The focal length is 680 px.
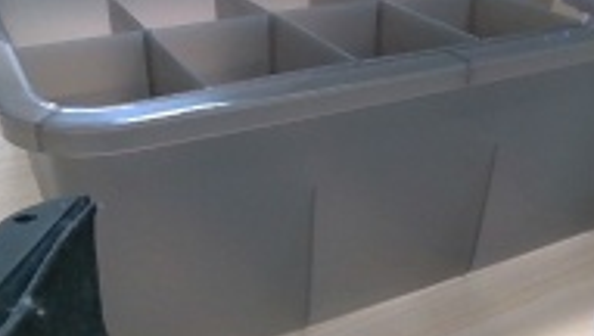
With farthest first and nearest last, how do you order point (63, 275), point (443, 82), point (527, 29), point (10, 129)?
point (527, 29), point (443, 82), point (10, 129), point (63, 275)

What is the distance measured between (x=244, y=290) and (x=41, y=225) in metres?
0.09

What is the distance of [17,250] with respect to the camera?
0.264ft

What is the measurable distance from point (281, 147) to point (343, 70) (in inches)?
0.89

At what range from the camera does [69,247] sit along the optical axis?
8.7cm

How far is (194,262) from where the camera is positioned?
0.535 feet

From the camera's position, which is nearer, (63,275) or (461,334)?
(63,275)

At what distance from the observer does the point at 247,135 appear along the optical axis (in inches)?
5.92

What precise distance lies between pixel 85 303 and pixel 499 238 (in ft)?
0.51

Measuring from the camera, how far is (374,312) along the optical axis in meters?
0.20

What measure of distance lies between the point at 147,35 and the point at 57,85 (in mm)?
42

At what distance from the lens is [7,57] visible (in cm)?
16.3

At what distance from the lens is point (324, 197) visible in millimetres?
171

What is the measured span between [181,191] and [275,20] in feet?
0.55

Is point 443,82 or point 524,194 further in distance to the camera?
point 524,194

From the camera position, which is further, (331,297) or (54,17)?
(54,17)

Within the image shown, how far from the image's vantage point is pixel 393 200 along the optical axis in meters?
0.18

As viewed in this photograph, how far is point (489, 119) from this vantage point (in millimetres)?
184

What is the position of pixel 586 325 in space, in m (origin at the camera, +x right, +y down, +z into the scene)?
(0.085, 0.046, 0.198)

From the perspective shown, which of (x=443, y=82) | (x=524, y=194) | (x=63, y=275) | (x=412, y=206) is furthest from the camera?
(x=524, y=194)

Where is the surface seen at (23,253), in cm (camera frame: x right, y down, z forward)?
(-3.3, 1.0, 7.9)

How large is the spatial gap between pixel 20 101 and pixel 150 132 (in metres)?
0.03

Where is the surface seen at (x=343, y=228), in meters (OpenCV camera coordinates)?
(0.012, 0.016, 0.180)
